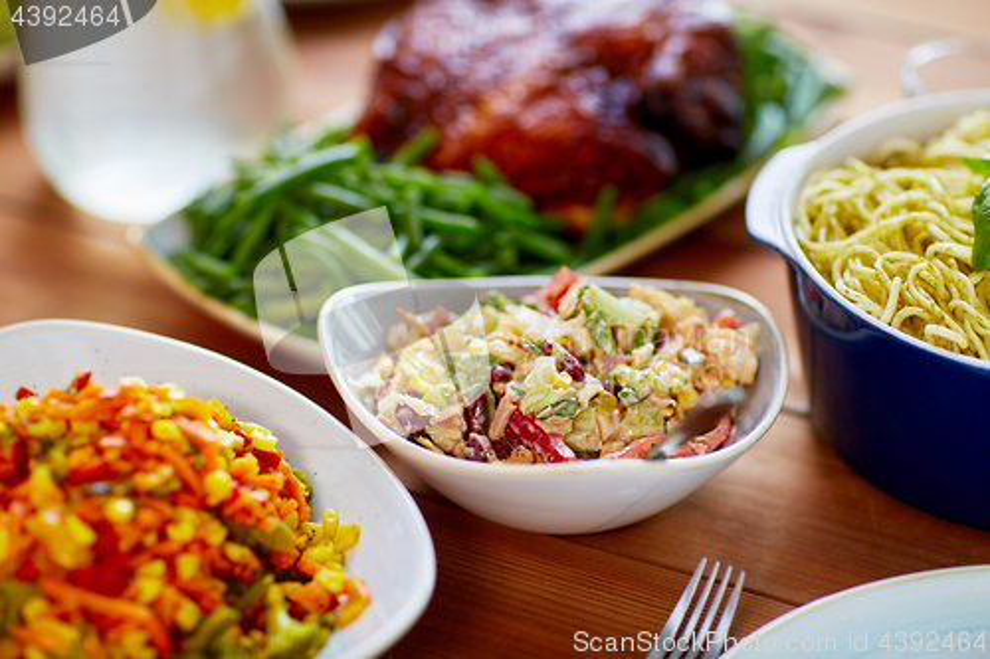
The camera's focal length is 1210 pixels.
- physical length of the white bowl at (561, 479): 16.0 centimeters
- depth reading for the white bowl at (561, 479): 43.2 centimeters
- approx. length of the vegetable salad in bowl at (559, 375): 16.1 centimeters
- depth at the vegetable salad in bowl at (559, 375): 47.2 centimeters
